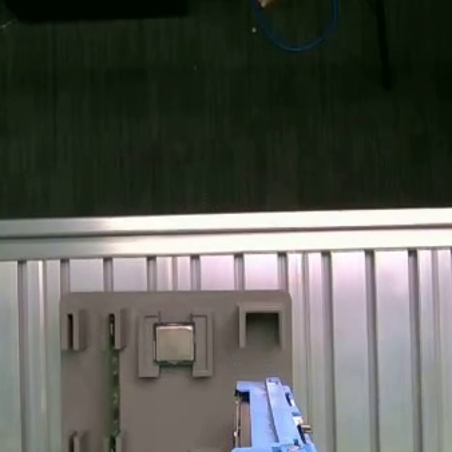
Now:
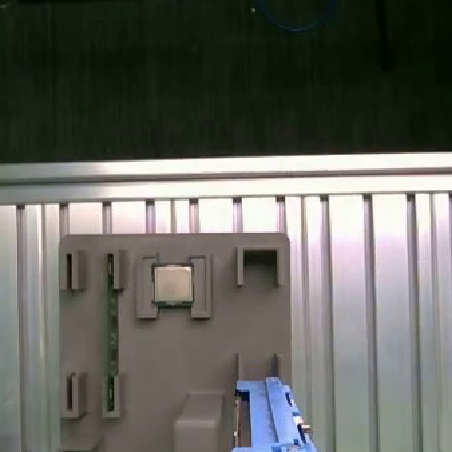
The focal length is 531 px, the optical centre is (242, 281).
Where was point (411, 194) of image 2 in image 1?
[413, 250]
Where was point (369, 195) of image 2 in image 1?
[371, 251]
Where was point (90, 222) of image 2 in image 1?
[91, 279]
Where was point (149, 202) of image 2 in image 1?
[150, 258]
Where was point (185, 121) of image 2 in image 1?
[185, 141]
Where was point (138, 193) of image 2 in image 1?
[139, 249]
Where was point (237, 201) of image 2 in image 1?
[238, 257]
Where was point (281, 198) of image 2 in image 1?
[283, 254]
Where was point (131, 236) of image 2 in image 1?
[132, 293]
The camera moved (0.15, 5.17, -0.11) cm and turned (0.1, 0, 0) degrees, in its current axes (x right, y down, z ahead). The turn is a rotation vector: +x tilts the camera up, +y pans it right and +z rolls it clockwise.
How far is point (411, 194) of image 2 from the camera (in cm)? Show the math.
In image 1: (413, 250)
Lens distortion: small
Corrected for the turn = (413, 250) rotated by (-0.1, 0, 0) degrees = (413, 251)
Parallax in y = 251 - 194 = 57 px
Pixels from centre = 251 - 281 = -30 px
Depth = (focal length · move down - pixels from centre · move ahead) / parallax = (531 · 5.17 - (-30) · (-0.11)) / 57 = (2745.27 - 3.3) / 57 = 2741.97 / 57 = 48.1 cm
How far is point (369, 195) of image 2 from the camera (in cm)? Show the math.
In image 1: (371, 251)
Lens distortion: small
Corrected for the turn = (371, 251) rotated by (-0.1, 0, 0) degrees = (371, 252)
Parallax in y = 252 - 195 = 57 px
Pixels from centre = 252 - 281 = -29 px
Depth = (focal length · move down - pixels from centre · move ahead) / parallax = (531 · 5.17 - (-29) · (-0.11)) / 57 = (2745.27 - 3.19) / 57 = 2742.08 / 57 = 48.1 cm
